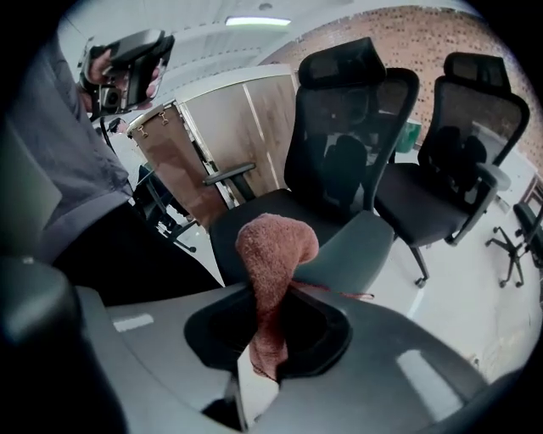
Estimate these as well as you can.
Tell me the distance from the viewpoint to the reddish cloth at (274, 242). Roughly 9.4 centimetres from the viewpoint.
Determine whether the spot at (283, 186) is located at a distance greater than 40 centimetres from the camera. Yes.
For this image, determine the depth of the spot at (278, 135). It's roughly 79.9 centimetres from the lens.
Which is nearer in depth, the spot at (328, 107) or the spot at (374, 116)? It's the spot at (374, 116).
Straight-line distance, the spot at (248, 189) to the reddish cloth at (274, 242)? Best guess: 55.6 centimetres.
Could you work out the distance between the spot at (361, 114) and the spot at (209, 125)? Straight line: 69.3 centimetres.
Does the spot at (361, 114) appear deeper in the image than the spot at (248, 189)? No.
